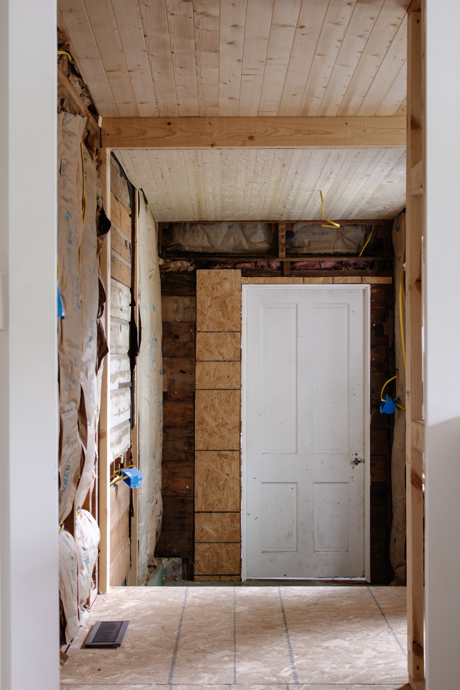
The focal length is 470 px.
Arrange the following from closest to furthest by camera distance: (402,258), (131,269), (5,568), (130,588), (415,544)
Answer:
(5,568) < (415,544) < (130,588) < (131,269) < (402,258)

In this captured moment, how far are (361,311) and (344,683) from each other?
2.81 m

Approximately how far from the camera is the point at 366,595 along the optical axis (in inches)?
85.0

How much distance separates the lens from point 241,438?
381 centimetres

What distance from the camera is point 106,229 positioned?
2.10 metres

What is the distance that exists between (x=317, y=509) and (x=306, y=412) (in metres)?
0.78

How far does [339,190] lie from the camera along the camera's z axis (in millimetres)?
3212

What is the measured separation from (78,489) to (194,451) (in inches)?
81.8

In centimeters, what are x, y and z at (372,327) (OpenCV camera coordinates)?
(117, -14, 386)

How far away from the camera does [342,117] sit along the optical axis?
2.27 m

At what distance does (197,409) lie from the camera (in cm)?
382

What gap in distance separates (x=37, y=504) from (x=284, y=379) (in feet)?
9.48

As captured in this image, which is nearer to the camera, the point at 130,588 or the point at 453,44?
the point at 453,44

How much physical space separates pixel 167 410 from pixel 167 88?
2514 millimetres

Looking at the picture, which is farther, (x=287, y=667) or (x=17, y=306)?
(x=287, y=667)

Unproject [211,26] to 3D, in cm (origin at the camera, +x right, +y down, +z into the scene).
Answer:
(-6, -113, 167)

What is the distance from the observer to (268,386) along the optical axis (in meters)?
3.84

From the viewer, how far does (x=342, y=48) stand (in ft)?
5.91

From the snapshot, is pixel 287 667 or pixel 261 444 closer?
pixel 287 667

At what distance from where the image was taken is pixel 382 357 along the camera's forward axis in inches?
152

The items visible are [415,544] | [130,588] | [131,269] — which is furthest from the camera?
[131,269]

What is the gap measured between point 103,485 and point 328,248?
8.90 feet

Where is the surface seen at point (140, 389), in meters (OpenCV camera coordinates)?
(-0.58, 0.29, 3.05)
